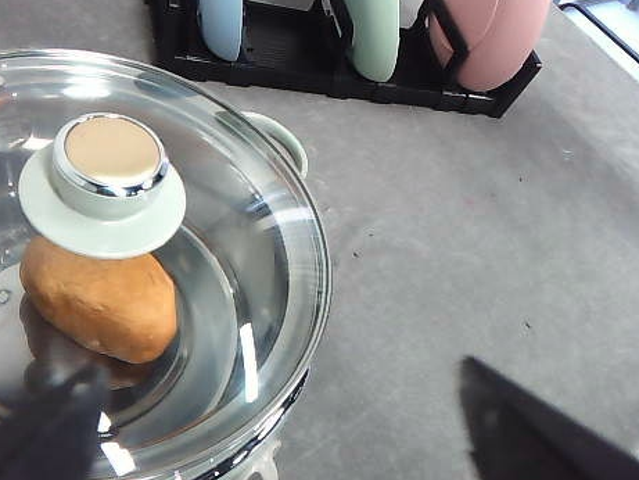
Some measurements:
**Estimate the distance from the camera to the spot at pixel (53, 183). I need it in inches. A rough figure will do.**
Maybe 10 inches.

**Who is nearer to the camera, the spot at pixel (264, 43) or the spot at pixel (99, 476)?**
The spot at pixel (99, 476) is closer.

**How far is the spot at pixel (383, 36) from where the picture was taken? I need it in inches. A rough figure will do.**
Maybe 23 inches.

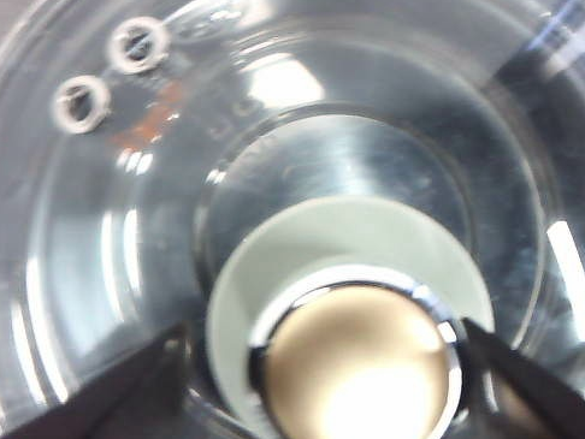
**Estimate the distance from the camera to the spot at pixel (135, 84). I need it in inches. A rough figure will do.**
Maybe 7 inches.

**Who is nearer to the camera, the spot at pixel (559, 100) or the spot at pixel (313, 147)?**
The spot at pixel (559, 100) is closer.

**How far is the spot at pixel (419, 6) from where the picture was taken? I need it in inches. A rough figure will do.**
Maybe 7 inches.

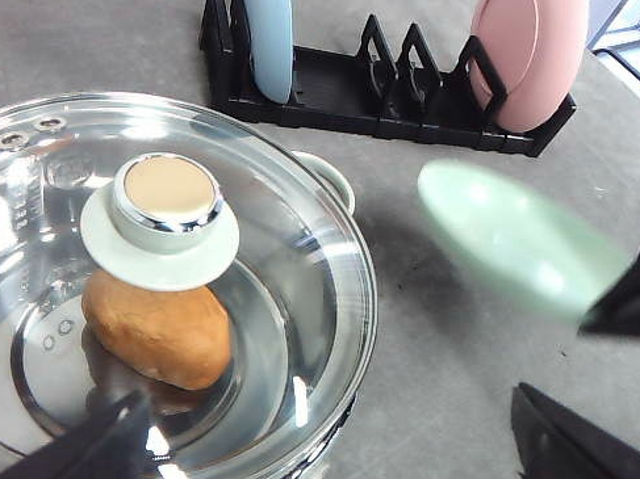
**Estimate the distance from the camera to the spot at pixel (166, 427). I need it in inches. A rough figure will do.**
Maybe 14 inches.

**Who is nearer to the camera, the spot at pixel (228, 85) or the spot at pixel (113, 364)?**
The spot at pixel (113, 364) is closer.

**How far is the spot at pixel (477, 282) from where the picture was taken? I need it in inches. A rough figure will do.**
Maybe 23 inches.

